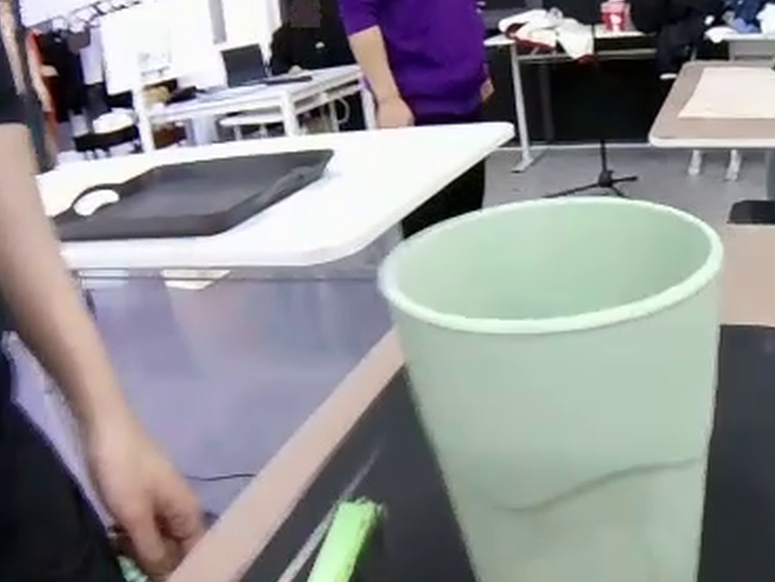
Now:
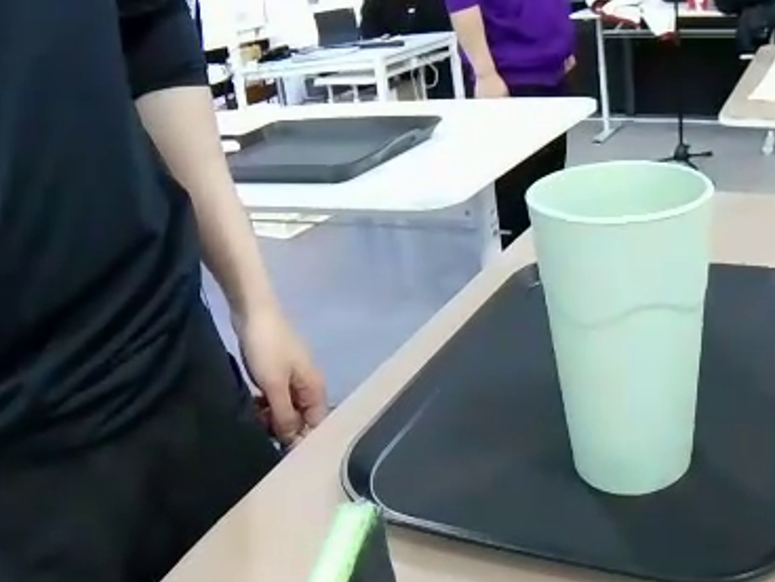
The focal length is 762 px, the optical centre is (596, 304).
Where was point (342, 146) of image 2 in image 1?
[224, 191]
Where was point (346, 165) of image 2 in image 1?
[224, 213]
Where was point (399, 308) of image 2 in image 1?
[315, 361]
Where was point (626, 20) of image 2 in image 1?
[542, 44]
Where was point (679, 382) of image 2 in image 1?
[678, 573]
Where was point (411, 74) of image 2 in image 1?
[321, 110]
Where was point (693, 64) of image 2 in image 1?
[612, 86]
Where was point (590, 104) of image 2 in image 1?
[506, 130]
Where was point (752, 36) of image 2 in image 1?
[673, 55]
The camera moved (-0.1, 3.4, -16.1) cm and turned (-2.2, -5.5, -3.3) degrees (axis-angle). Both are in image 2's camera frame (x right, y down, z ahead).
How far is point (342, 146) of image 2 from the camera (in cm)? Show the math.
Same point in image 1: (224, 191)
Lens distortion: too large to triangulate
Depth ≈ 109.6 cm
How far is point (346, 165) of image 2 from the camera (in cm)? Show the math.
Same point in image 1: (224, 213)
Lens distortion: too large to triangulate
Depth ≈ 100.6 cm
